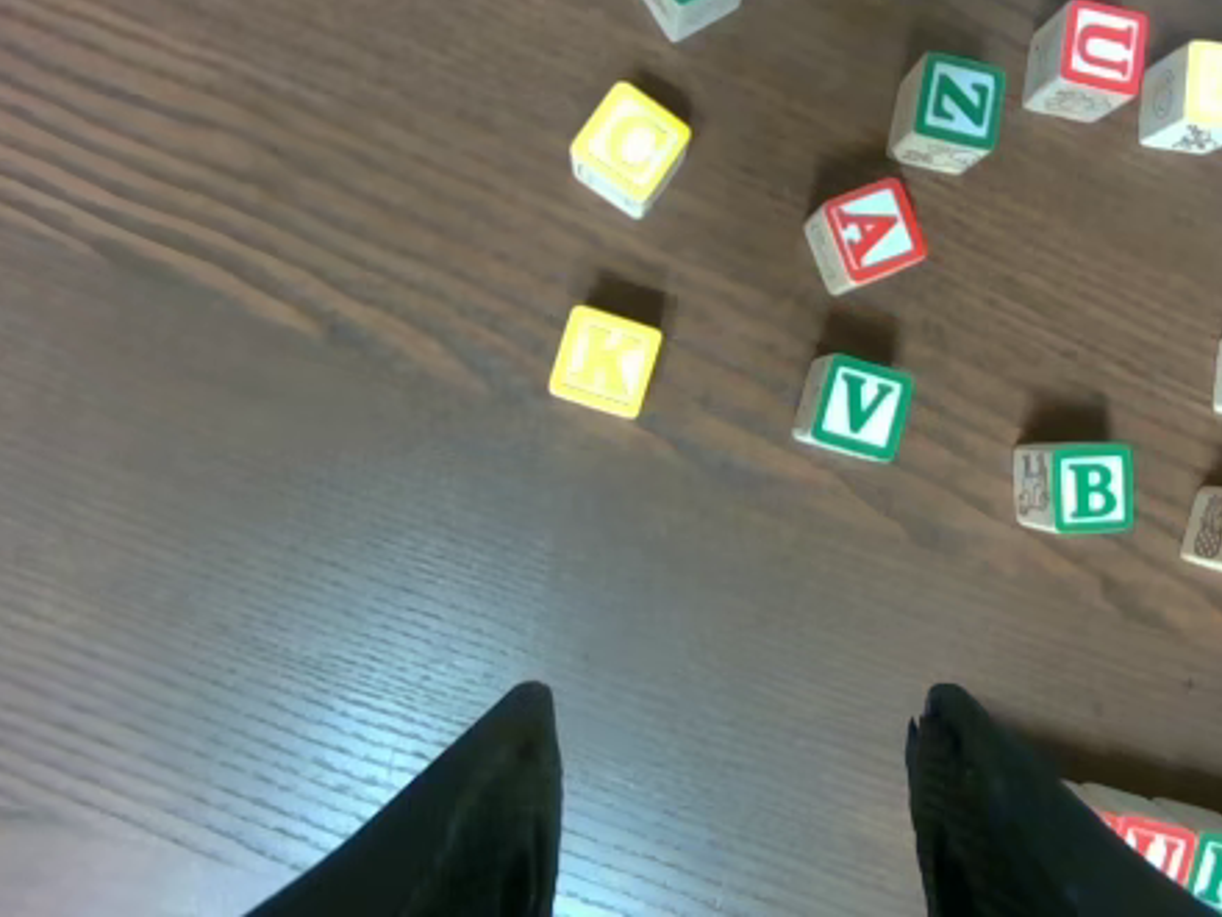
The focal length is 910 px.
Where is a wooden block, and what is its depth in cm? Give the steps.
Position in the image: (953, 87)
Edge pixels: (937, 171), (959, 59)
Apparent span = sqrt((959 - 937)**2 + (171 - 59)**2) = 114 px
True span ~ 3.8 cm
Depth = focal length * true span / apparent span = 910 * 3.8 / 114 = 30.3 cm
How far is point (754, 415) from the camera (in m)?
0.329
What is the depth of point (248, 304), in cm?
30.6
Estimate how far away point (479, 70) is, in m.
0.317
